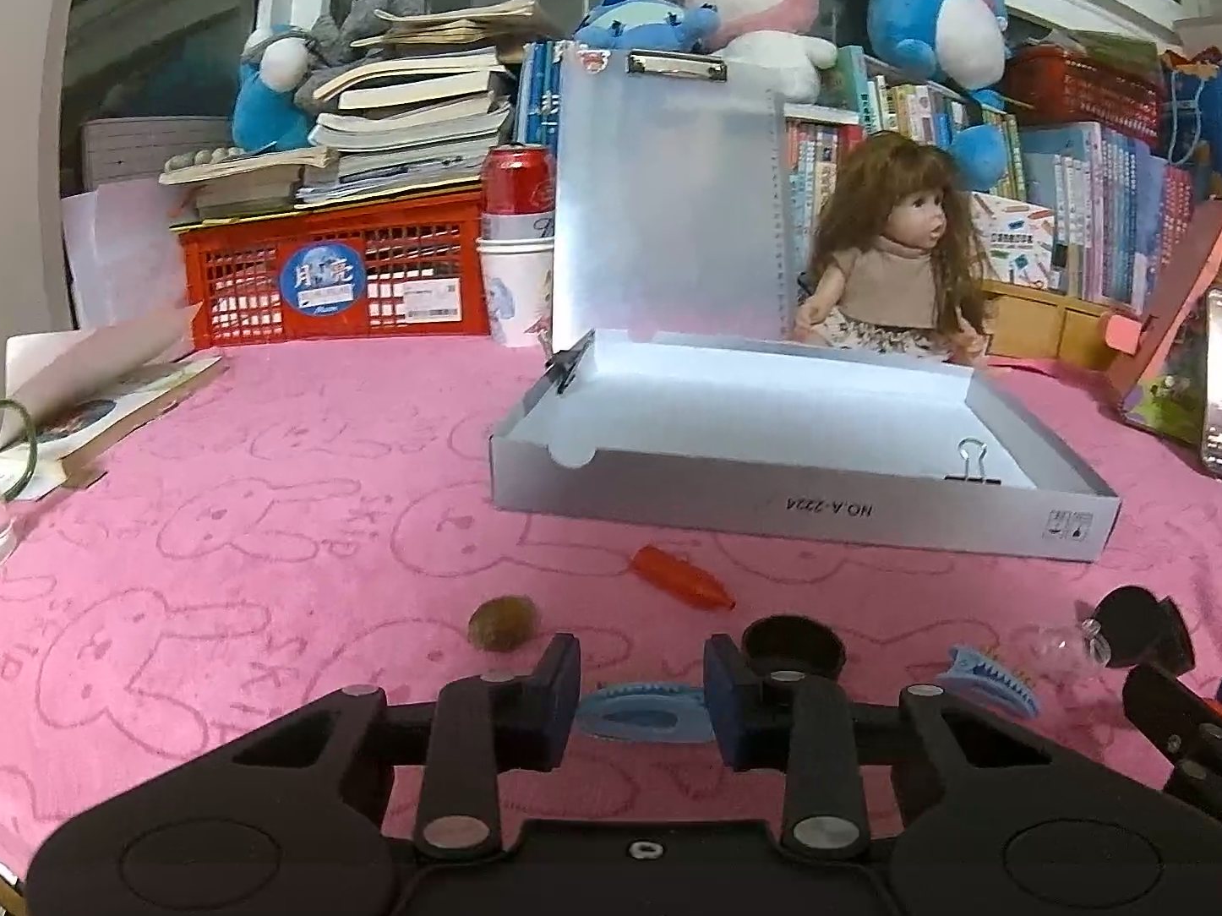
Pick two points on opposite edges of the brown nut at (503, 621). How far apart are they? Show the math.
Real size ≈ 1.9 cm
Opposite edges: (503, 596), (503, 652)
Size in the image = 652 − 596 = 56 px
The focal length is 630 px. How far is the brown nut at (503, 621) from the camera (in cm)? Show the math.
Distance from the camera = focal length × real size ÷ size in the image = 630 × 1.9 ÷ 56 = 21.4 cm
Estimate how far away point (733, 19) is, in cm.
56.4
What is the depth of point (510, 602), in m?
0.203
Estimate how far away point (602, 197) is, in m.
0.531
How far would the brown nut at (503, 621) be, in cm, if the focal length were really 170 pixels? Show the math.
Distance from the camera = focal length × real size ÷ size in the image = 170 × 1.9 ÷ 56 = 5.8 cm
